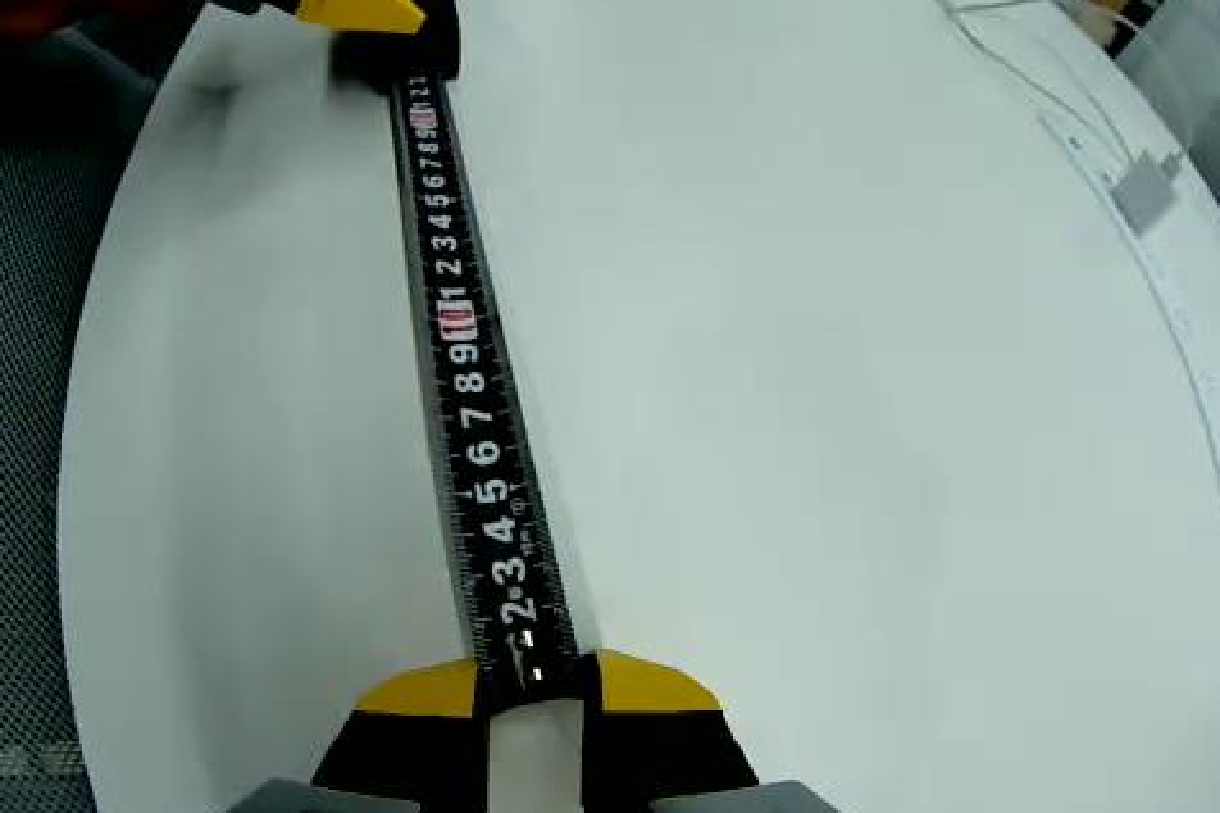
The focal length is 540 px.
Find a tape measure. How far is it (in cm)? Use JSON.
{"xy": [508, 575], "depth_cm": 11.1}
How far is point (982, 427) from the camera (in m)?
0.14
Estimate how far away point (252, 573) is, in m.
0.13
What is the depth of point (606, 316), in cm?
15.9
